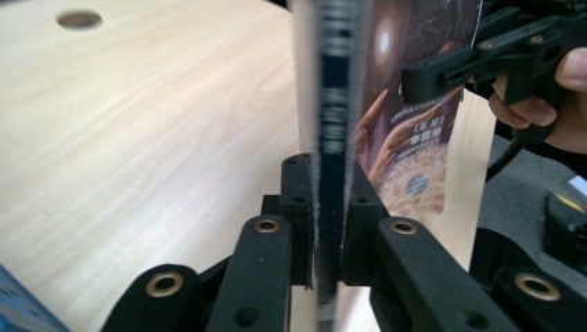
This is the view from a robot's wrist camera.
**Depth comparison between the spot at pixel (449, 201) and the spot at pixel (380, 227): which is farther?**
The spot at pixel (449, 201).

**Need depth of the spot at pixel (326, 298) from the camera. I need it in cm.**
9.1 centimeters.

**Estimate depth: the spot at pixel (242, 173). I need it in cm.**
27.3 centimeters.

**Where along the depth axis is the spot at pixel (388, 300), counting from the camera (cm)?**
7.3 centimeters.

**Is the spot at pixel (518, 235) less than 200 centimeters from the camera? Write 1 for yes and 0 for no.**
1

